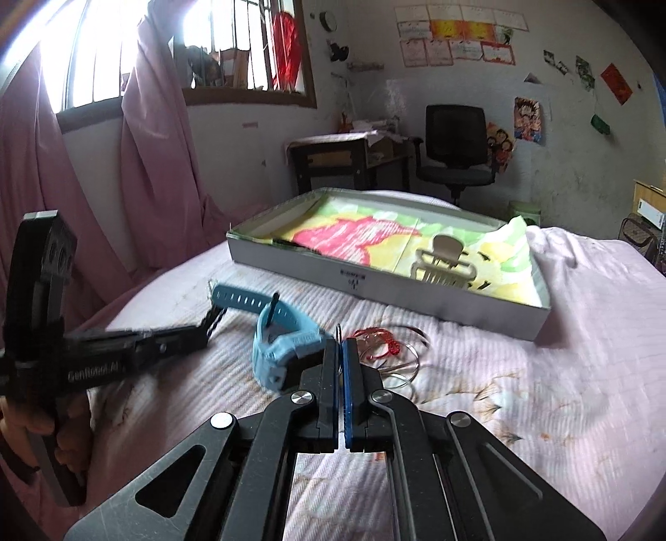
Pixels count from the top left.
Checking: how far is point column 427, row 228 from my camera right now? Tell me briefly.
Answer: Depth: 37.1cm.
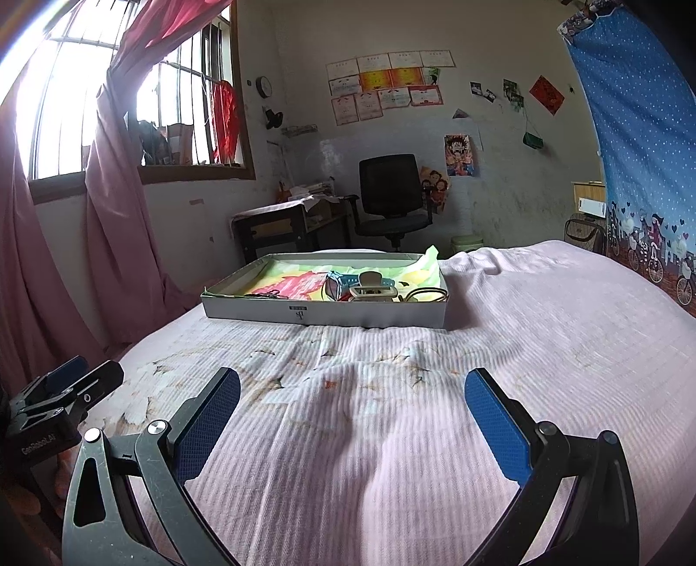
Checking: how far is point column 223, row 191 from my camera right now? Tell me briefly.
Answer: Depth: 115.9cm.
